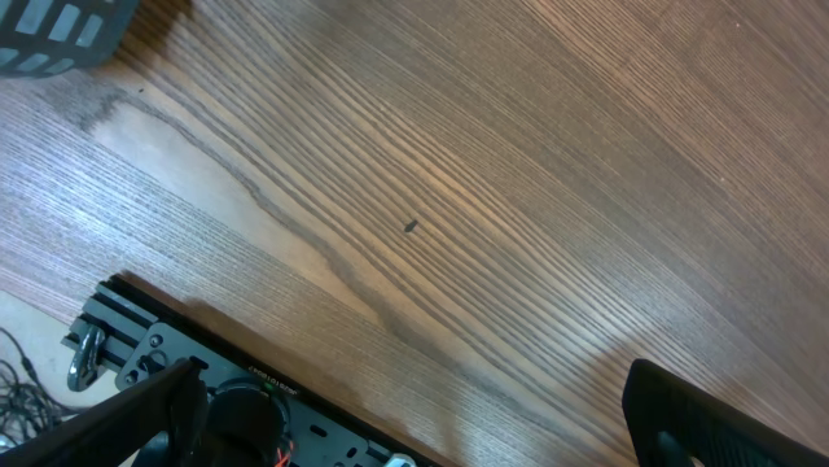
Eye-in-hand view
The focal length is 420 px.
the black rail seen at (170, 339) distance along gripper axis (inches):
7
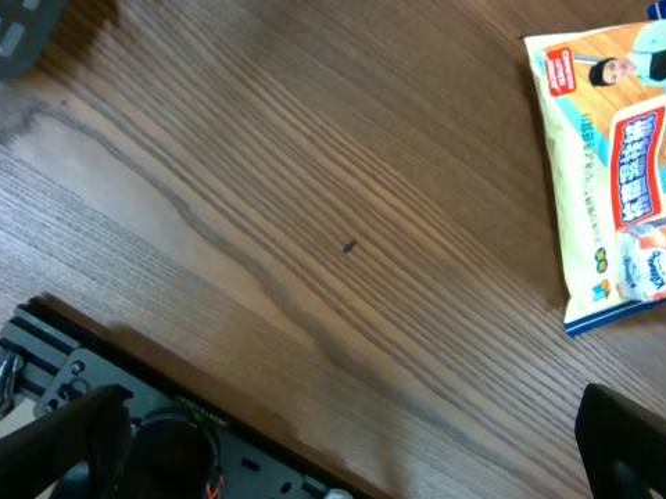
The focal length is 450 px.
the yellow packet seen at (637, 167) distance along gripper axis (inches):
10
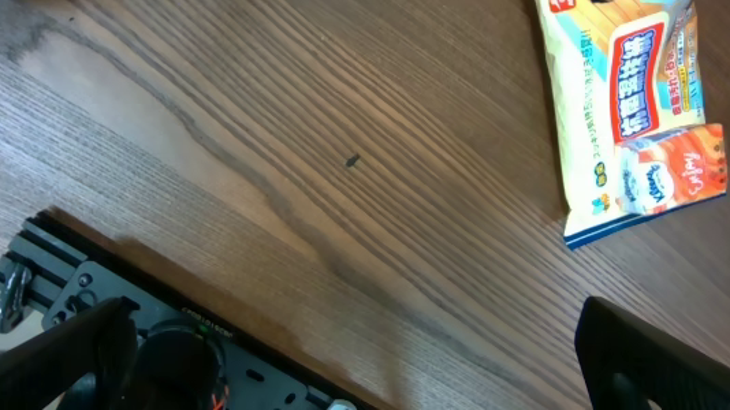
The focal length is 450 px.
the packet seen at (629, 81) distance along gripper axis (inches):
10
